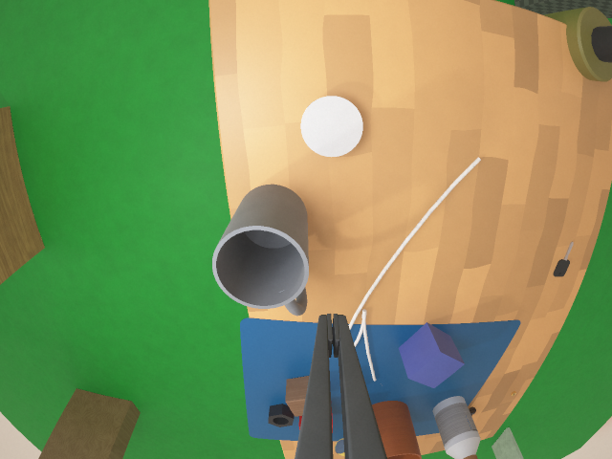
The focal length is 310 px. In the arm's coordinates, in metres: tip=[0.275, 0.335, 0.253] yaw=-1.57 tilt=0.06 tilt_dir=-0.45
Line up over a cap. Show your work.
Cap: pixel (332, 126)
Spot straight below the gripper: (317, 203)
Offset right in the picture ≈ 0.010 m
Offset up in the picture ≈ 0.073 m
Picture right, in the arm's axes = (cos(yaw), sin(yaw)) = (cos(-1.57), sin(-1.57)) = (0.001, -1.000)
Picture up, in the arm's axes = (-sin(yaw), cos(yaw)) = (1.000, 0.001)
Move = offset right × picture right + offset up × picture up = 0.010 × (0.001, -1.000) + 0.073 × (1.000, 0.001) = (0.073, -0.010) m
New position = tip + move = (0.275, 0.335) + (0.073, -0.010) = (0.348, 0.325) m
Length of the move = √(0.073² + (-0.010)²) = 0.074 m
Already lined up (within 0.02 m)? 0.074 ≥ 0.02, so no
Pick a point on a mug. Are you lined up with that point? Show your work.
Mug: pixel (264, 254)
Spot straight below the gripper: (317, 203)
Offset right in the picture ≈ -0.051 m
Offset up in the picture ≈ -0.044 m
Picture right, in the arm's axes = (cos(yaw), sin(yaw)) = (cos(-1.57), sin(-1.57)) = (0.001, -1.000)
Picture up, in the arm's axes = (-sin(yaw), cos(yaw)) = (1.000, 0.001)
Move = offset right × picture right + offset up × picture up = -0.051 × (0.001, -1.000) + (-0.044) × (1.000, 0.001) = (-0.044, 0.051) m
New position = tip + move = (0.275, 0.335) + (-0.044, 0.051) = (0.231, 0.386) m
Length of the move = √((-0.044)² + 0.051²) = 0.067 m
Lined up (within 0.02 m)? 0.067 ≥ 0.02, so no
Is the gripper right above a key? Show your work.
Key: pixel (562, 264)
Spot straight below the gripper: (317, 203)
Offset right in the picture ≈ 0.345 m
Offset up in the picture ≈ -0.078 m
Picture right, in the arm's axes = (cos(yaw), sin(yaw)) = (cos(-1.57), sin(-1.57)) = (0.001, -1.000)
Picture up, in the arm's axes = (-sin(yaw), cos(yaw)) = (1.000, 0.001)
Move = offset right × picture right + offset up × picture up = 0.345 × (0.001, -1.000) + (-0.078) × (1.000, 0.001) = (-0.078, -0.345) m
New position = tip + move = (0.275, 0.335) + (-0.078, -0.345) = (0.197, -0.010) m
Length of the move = √((-0.078)² + (-0.345)²) = 0.354 m
Lined up (within 0.02 m)? 0.354 ≥ 0.02, so no
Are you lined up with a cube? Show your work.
Cube: pixel (296, 394)
Spot straight below the gripper: (317, 203)
Offset right in the picture ≈ -0.023 m
Offset up in the picture ≈ -0.249 m
Picture right, in the arm's axes = (cos(yaw), sin(yaw)) = (cos(-1.57), sin(-1.57)) = (0.001, -1.000)
Picture up, in the arm's axes = (-sin(yaw), cos(yaw)) = (1.000, 0.001)
Move = offset right × picture right + offset up × picture up = -0.023 × (0.001, -1.000) + (-0.249) × (1.000, 0.001) = (-0.249, 0.023) m
New position = tip + move = (0.275, 0.335) + (-0.249, 0.023) = (0.026, 0.358) m
Length of the move = √((-0.249)² + 0.023²) = 0.250 m
Lined up (within 0.02 m)? 0.250 ≥ 0.02, so no
